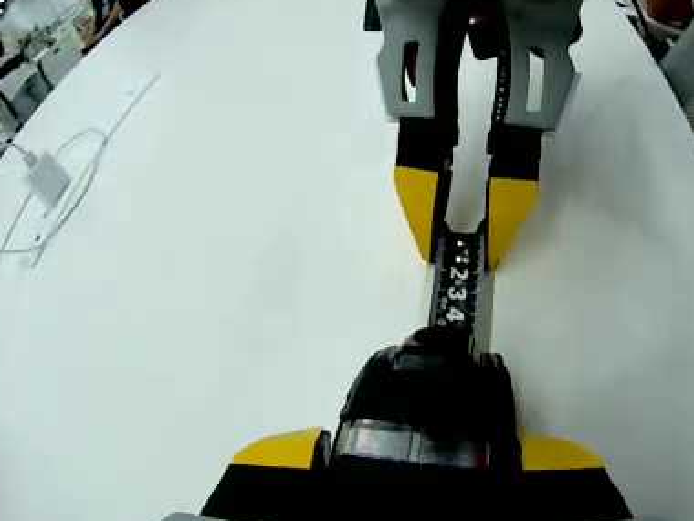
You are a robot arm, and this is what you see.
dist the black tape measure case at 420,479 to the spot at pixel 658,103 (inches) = 12.1
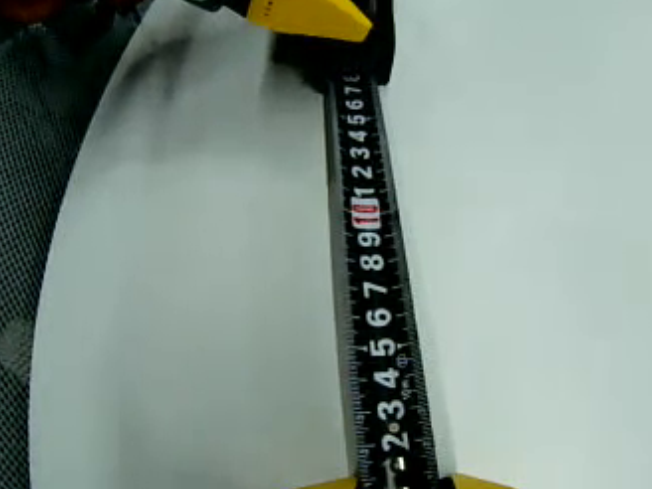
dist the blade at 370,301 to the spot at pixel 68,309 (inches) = 5.7
